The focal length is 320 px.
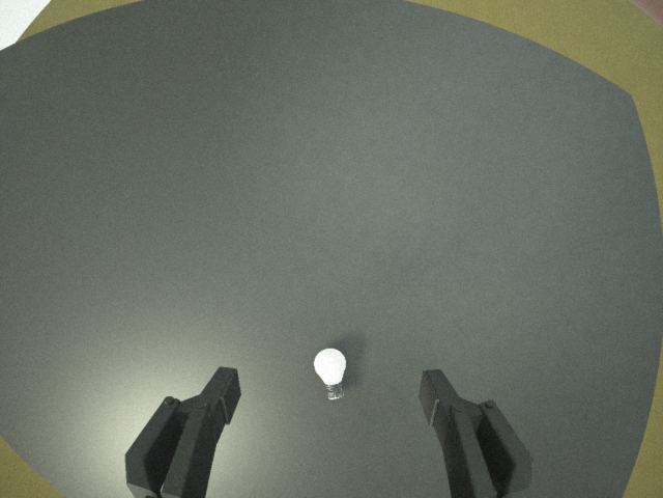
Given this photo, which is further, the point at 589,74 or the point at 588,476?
the point at 589,74

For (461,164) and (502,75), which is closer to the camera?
(461,164)

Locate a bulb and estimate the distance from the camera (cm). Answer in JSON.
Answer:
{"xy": [330, 370], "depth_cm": 21.2}

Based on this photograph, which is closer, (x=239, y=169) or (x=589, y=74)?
(x=239, y=169)

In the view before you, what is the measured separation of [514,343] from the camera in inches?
9.15

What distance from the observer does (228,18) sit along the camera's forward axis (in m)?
0.331

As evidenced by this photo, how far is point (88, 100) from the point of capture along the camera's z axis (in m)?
0.310

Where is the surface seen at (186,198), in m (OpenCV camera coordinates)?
(-0.134, -0.047, 0.269)

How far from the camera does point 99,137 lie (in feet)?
0.960

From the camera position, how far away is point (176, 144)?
11.15 inches

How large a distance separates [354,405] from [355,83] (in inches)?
11.84

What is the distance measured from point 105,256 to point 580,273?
18.63 inches

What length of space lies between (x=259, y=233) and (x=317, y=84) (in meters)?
0.167

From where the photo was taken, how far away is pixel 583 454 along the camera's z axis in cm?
20.0

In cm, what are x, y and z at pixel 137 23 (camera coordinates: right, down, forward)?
(-31.3, -36.3, 34.7)

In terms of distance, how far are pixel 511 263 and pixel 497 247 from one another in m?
0.019

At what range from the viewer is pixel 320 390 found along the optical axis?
0.752 feet

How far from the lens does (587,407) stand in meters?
0.213
